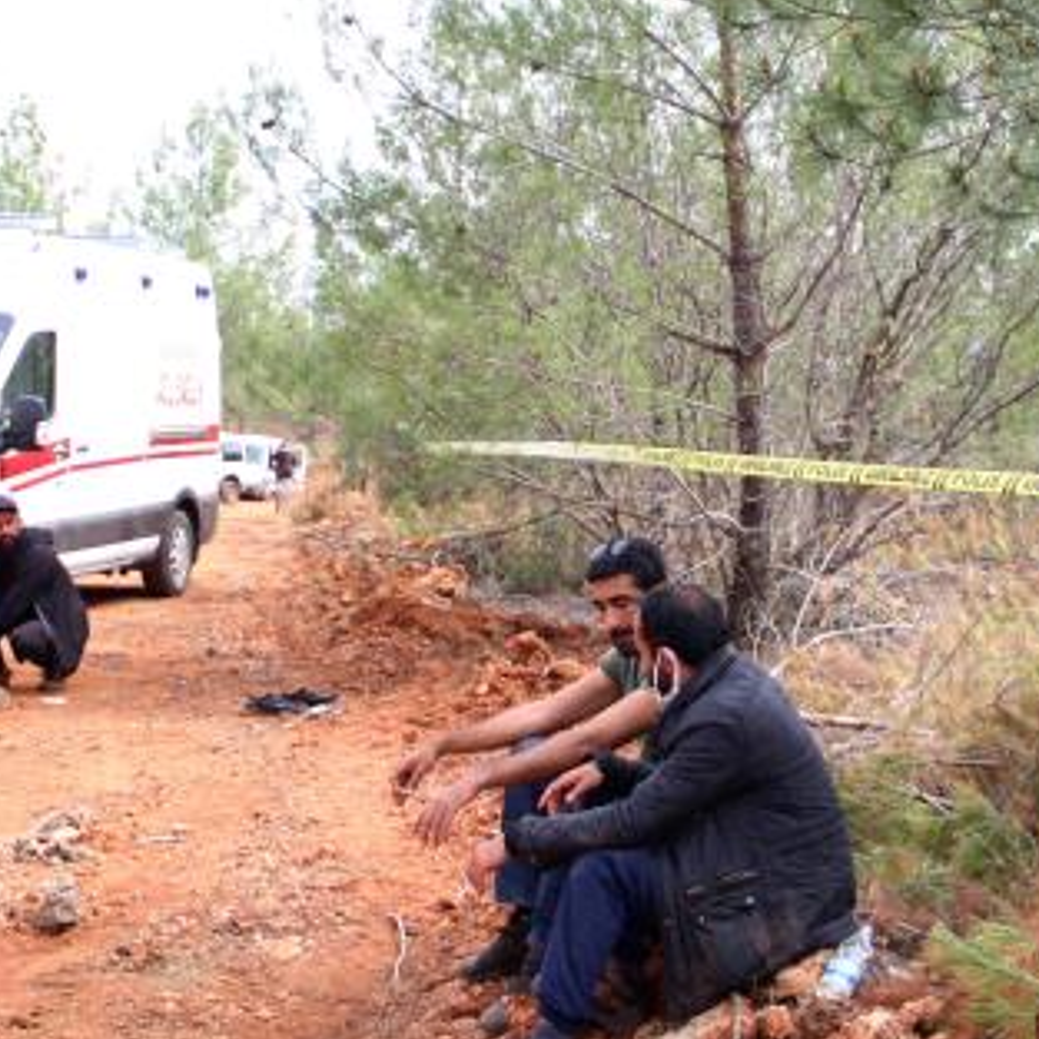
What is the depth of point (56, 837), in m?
7.012
